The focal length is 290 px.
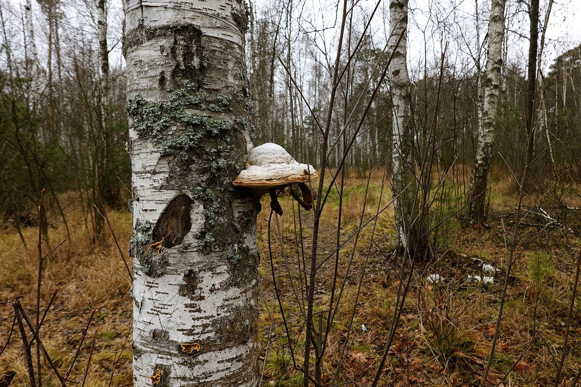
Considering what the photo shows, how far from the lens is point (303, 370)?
1.05m

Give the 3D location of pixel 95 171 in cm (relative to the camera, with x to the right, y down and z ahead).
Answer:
(-417, -47, 627)

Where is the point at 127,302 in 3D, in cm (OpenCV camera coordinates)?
(-226, 151, 406)

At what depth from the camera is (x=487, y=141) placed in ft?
19.4

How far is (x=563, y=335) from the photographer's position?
2.72 metres

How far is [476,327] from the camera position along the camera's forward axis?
2541 millimetres

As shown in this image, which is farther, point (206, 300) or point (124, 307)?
point (124, 307)

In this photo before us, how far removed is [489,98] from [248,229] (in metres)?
6.76

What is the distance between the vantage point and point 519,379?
2.26 meters

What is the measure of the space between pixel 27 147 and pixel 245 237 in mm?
6686

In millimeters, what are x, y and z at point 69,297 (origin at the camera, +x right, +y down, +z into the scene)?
(-3124, 1471, 4141)

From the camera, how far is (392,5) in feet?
14.6

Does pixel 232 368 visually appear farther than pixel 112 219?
No

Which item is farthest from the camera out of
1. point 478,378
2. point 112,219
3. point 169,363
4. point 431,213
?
point 112,219

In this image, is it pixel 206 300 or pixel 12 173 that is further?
pixel 12 173

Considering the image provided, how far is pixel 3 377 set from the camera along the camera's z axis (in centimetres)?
88

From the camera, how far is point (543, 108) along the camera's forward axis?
234 inches

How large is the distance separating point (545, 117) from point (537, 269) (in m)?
3.89

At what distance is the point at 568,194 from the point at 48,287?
33.7 ft

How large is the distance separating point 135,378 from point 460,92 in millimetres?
5779

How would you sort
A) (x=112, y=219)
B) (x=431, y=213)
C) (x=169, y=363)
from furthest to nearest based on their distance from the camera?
(x=112, y=219) → (x=431, y=213) → (x=169, y=363)

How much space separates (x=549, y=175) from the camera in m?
6.71

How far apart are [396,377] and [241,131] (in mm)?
2367
